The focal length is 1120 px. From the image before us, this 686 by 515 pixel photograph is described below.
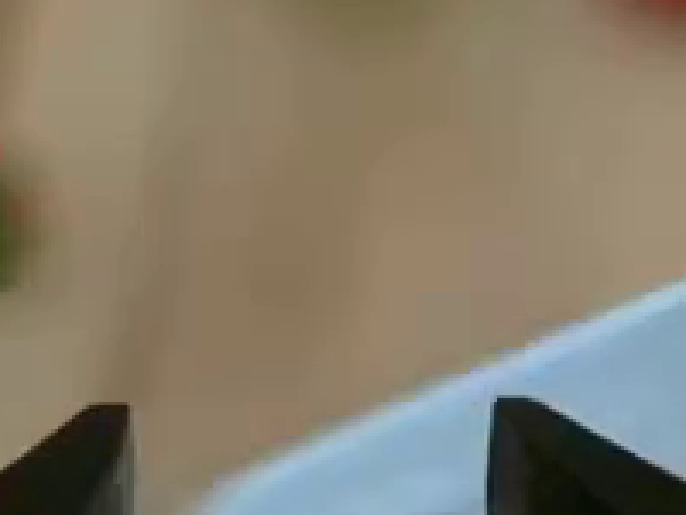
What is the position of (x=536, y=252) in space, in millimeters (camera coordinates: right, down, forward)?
(51, -1, 307)

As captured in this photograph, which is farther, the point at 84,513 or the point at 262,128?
the point at 262,128

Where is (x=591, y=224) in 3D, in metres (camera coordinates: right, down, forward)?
(0.066, -0.009, 0.314)

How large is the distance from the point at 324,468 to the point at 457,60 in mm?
122

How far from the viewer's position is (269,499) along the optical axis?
26.9cm

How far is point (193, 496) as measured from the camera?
0.874 feet

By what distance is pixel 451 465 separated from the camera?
0.923 ft

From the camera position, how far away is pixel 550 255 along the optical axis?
1.010ft

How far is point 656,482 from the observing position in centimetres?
8.8

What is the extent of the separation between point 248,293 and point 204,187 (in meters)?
0.031

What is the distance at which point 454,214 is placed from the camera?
0.305 metres

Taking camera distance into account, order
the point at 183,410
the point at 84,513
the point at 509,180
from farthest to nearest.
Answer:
1. the point at 509,180
2. the point at 183,410
3. the point at 84,513

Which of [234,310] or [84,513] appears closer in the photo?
[84,513]

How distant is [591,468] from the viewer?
9.0cm

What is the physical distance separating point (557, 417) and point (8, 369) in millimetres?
191

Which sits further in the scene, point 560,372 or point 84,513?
point 560,372

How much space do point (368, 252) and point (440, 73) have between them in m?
0.058

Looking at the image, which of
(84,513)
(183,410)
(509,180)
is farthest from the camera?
(509,180)

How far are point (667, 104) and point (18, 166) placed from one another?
0.184m

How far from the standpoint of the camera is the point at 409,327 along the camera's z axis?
11.51 inches

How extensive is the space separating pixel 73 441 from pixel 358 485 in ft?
0.621

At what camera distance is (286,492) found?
270 mm

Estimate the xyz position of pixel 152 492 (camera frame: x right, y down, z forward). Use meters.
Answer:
(-0.047, 0.057, 0.264)
